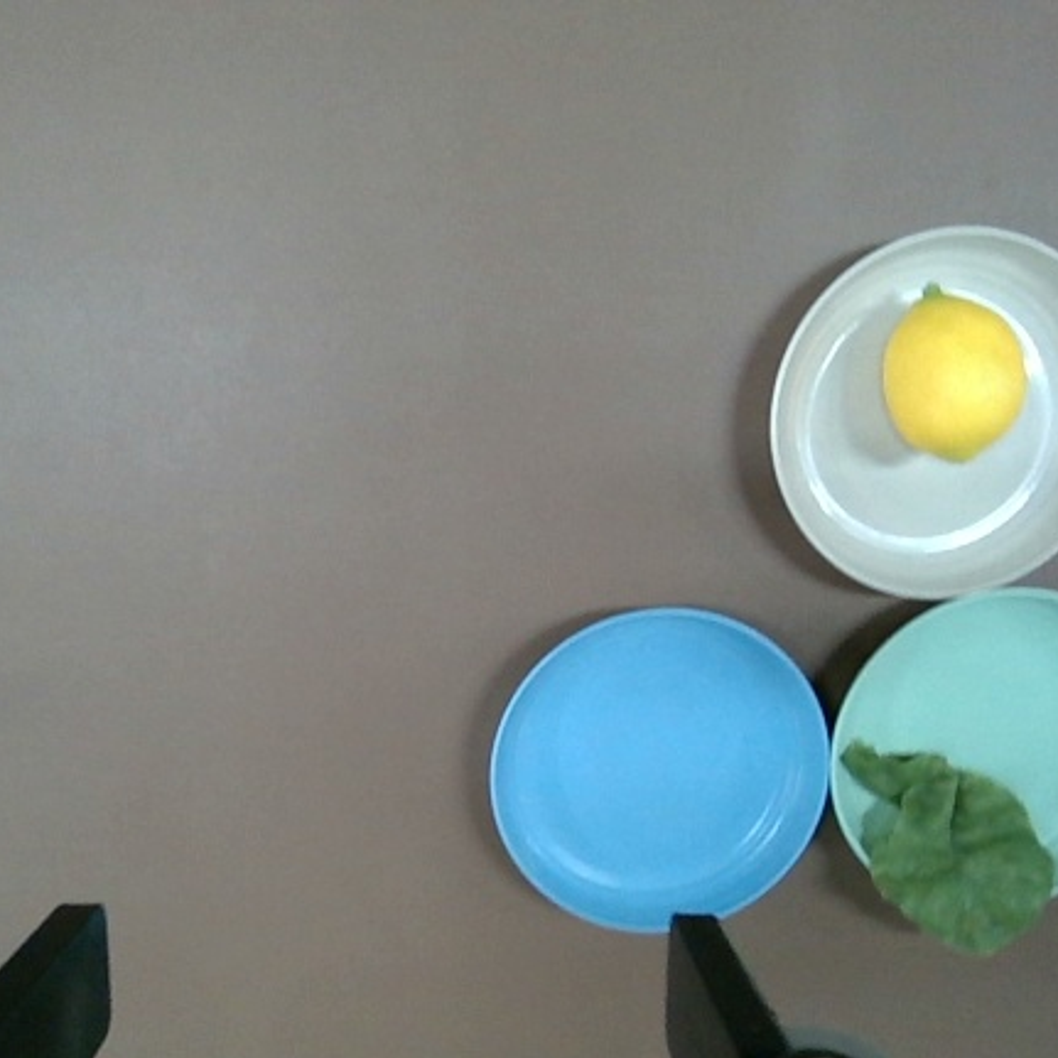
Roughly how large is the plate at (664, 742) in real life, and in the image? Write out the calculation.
Actual size: about 19.7 cm
Edge pixels: (492, 769), (828, 769)
Size in pixels = 828 - 492 = 336 px
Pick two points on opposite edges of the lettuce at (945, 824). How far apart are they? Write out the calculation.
Actual size: about 9.5 cm
Edge pixels: (896, 907), (977, 773)
Size in pixels = sqrt((977 - 896)^2 + (907 - 773)^2) = 157 px
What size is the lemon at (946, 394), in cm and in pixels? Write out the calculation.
Actual size: about 7.6 cm
Edge pixels: (923, 451), (984, 306)
Size in pixels = sqrt((984 - 923)^2 + (451 - 306)^2) = 157 px
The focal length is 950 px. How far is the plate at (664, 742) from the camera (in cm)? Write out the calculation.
Depth = focal length * actual size / size in pixels = 950 * 19.7 / 336 = 55.7 cm
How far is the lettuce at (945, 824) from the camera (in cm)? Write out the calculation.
Depth = focal length * actual size / size in pixels = 950 * 9.5 / 157 = 57.5 cm
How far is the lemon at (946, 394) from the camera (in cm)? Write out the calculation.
Depth = focal length * actual size / size in pixels = 950 * 7.6 / 157 = 46.0 cm
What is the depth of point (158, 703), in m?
0.568
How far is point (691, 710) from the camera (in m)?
0.563
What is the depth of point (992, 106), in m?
0.506
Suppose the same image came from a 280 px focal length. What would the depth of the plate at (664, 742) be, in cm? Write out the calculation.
Depth = focal length * actual size / size in pixels = 280 * 19.7 / 336 = 16.4 cm
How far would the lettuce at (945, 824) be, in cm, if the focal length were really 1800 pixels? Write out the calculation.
Depth = focal length * actual size / size in pixels = 1800 * 9.5 / 157 = 108.9 cm
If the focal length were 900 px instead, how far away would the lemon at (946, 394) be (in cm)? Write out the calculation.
Depth = focal length * actual size / size in pixels = 900 * 7.6 / 157 = 43.6 cm
